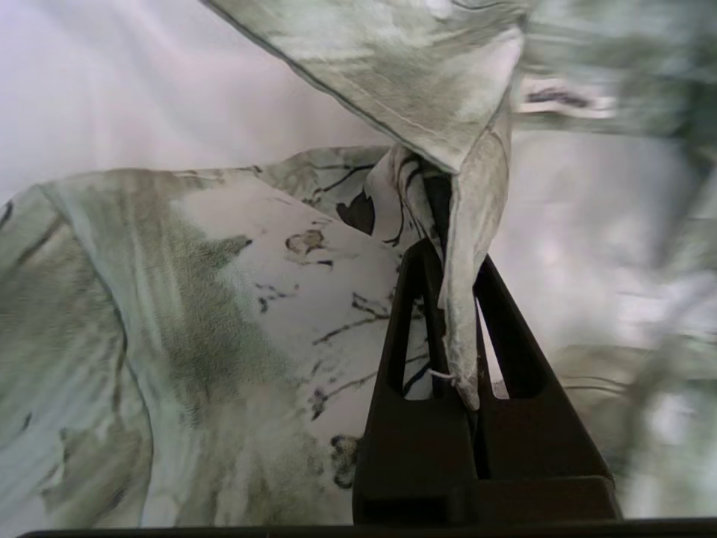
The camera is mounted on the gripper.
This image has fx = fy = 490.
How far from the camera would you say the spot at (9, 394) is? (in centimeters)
Roughly 14.5 cm.
